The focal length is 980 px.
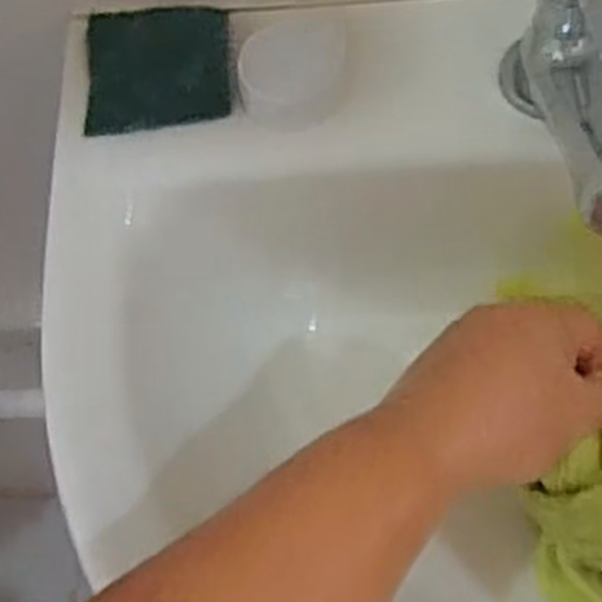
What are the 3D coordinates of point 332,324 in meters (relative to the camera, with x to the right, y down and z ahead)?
(0.016, 0.012, 0.511)

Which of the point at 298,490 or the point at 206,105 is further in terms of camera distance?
the point at 206,105

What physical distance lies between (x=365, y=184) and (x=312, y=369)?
0.328 ft

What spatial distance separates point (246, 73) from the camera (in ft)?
1.49

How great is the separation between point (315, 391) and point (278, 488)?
179 millimetres

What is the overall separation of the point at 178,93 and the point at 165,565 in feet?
0.76

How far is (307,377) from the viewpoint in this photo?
51.0cm

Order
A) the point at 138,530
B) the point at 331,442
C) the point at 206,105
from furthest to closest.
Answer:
the point at 206,105 > the point at 138,530 > the point at 331,442

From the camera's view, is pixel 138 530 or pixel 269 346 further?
pixel 269 346

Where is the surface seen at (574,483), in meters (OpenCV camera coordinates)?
(0.116, 0.076, 0.423)

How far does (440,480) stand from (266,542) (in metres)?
0.07

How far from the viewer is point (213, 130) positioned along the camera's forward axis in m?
0.46

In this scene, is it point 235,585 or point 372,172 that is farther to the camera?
point 372,172

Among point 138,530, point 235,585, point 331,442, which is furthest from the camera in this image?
point 138,530

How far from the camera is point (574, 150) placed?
38.9 cm

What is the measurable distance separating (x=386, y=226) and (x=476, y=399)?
0.554 feet

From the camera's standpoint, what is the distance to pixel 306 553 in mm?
314

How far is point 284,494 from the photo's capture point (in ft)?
1.08

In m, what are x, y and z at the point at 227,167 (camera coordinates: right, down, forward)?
(-0.035, -0.064, 0.463)

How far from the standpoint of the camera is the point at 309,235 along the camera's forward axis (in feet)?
1.62

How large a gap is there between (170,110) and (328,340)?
145 mm

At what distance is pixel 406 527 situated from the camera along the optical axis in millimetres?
337

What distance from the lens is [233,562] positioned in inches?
12.41
